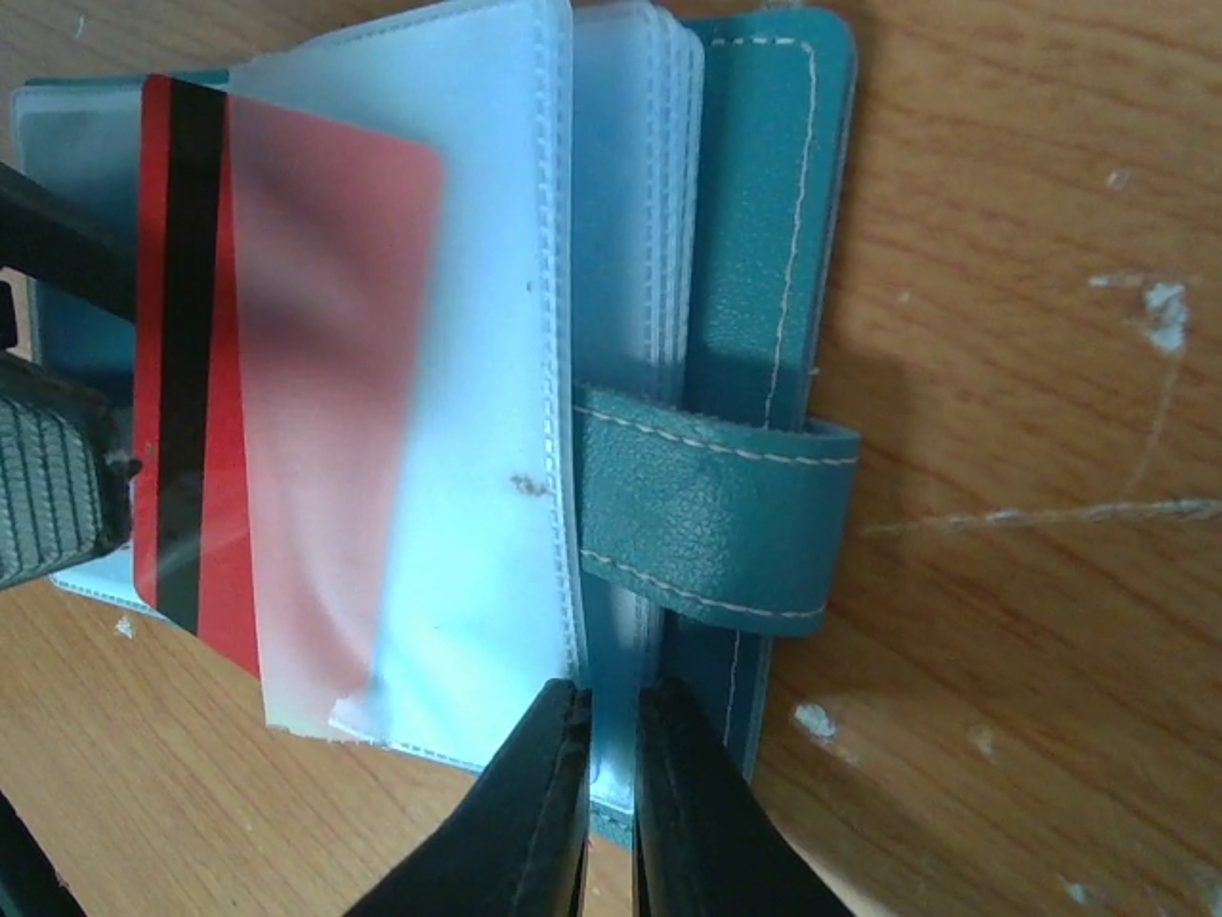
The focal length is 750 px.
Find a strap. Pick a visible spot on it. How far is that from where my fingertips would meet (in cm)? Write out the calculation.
Where the fingertips would meet: at (621, 709), depth ≈ 9.6 cm
Strap: at (707, 505), depth ≈ 7.8 cm
Ahead = object depth - fingertip depth = 7.8 - 9.6 = -1.8 cm
Right of the fingertips ≈ 0.9 cm
Down from the fingertips ≈ -2.7 cm
Straight-line distance = sqrt(ahead^2 + right^2 + down^2) = sqrt((-1.8)^2 + 0.9^2 + (-2.7)^2) = 3.4 cm
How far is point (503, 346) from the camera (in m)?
0.09
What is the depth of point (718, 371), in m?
0.09
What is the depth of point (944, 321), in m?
0.08
